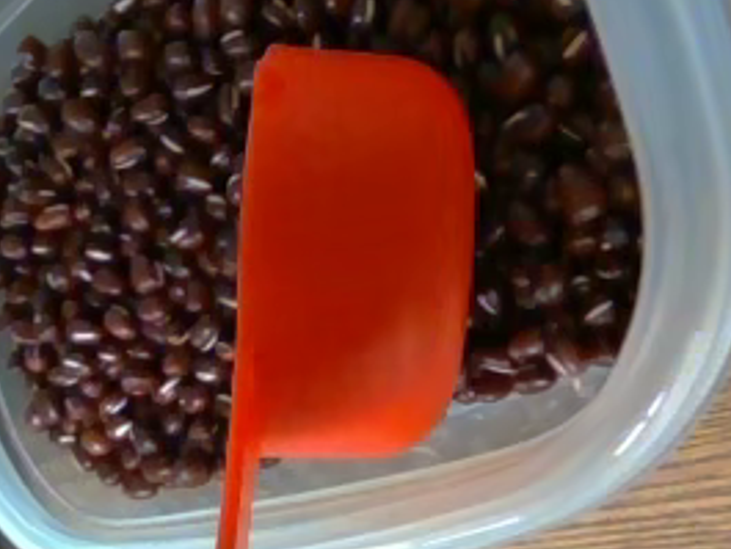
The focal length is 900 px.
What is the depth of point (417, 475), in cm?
12.3
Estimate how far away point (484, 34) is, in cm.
13.3
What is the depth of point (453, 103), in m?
0.120
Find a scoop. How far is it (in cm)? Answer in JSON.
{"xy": [354, 274], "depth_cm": 11.0}
